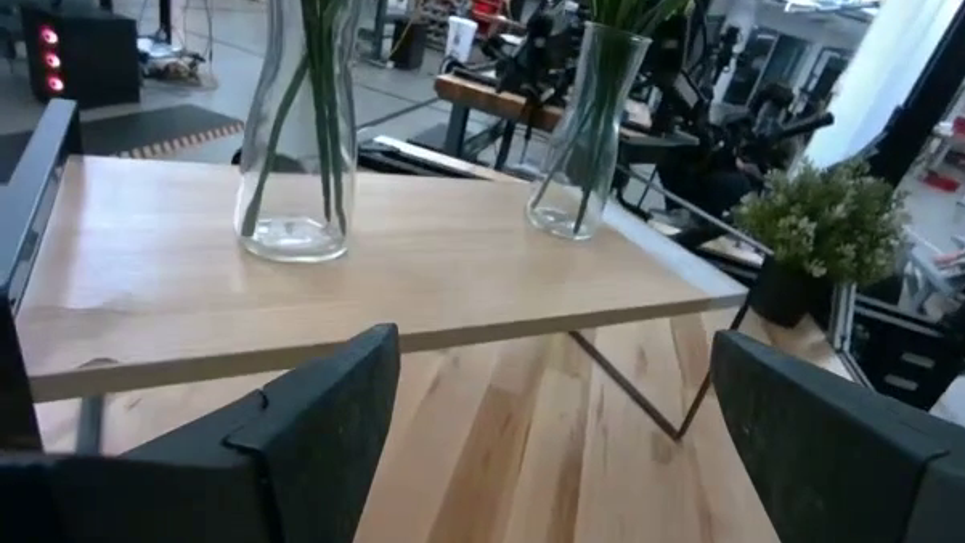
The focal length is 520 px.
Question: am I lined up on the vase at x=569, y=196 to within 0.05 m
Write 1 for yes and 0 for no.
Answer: 1

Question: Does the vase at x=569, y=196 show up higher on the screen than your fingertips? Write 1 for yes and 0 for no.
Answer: 1

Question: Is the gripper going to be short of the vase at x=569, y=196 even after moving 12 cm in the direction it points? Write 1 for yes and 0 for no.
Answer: 1

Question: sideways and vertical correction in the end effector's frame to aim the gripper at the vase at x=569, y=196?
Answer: right: 0.027 m, then down: 0.028 m

